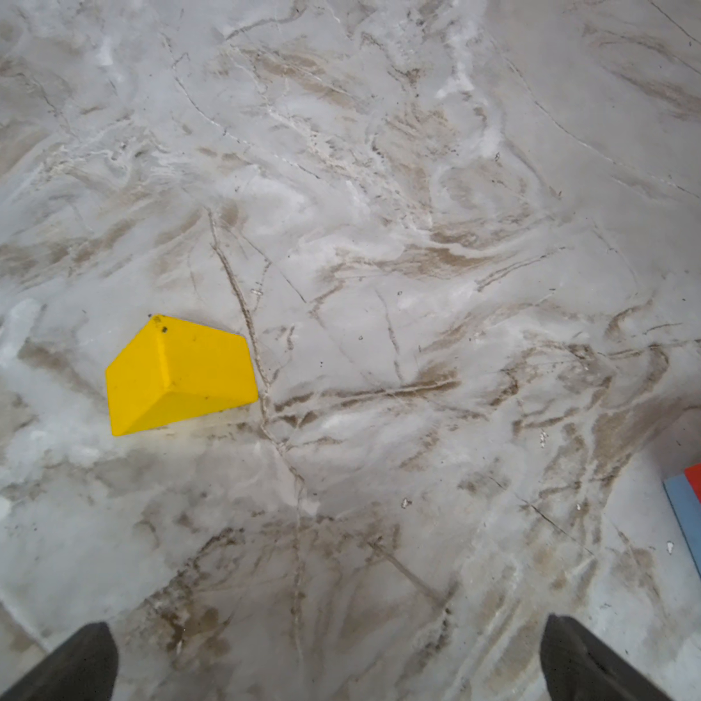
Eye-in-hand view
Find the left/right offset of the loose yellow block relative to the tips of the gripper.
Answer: 2.0 inches to the left or so.
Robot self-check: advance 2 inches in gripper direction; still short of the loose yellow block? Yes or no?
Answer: yes
